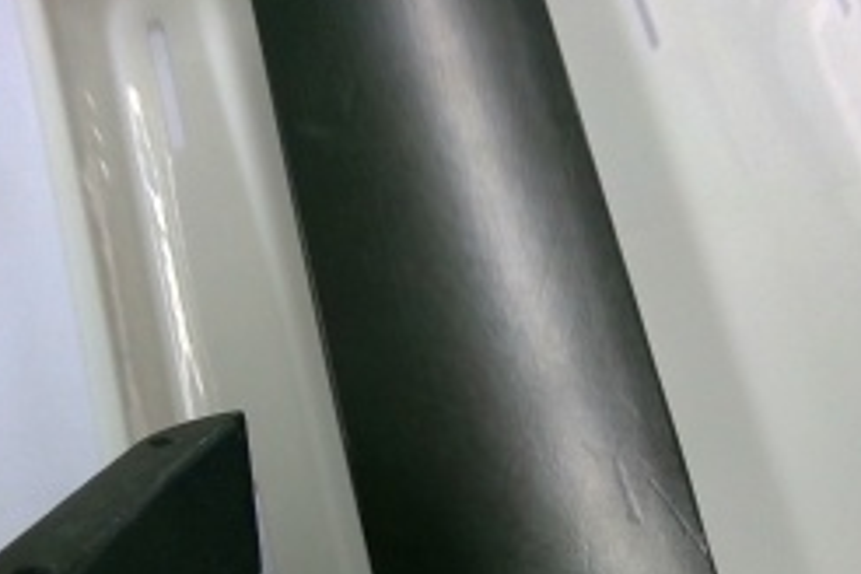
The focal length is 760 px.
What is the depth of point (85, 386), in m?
0.164
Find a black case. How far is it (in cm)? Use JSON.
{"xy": [481, 327], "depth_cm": 11.3}
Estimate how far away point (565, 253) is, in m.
0.116
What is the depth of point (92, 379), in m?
0.160
